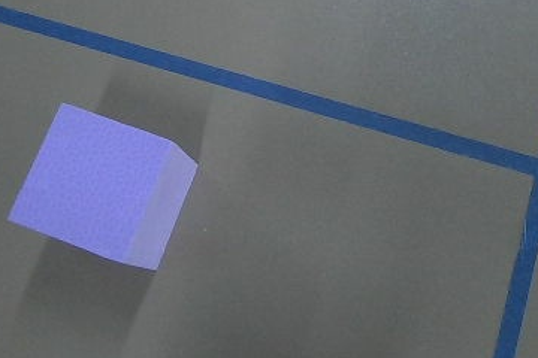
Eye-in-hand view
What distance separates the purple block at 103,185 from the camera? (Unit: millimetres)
about 325mm
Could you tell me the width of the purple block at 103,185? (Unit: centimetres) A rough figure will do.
about 8cm
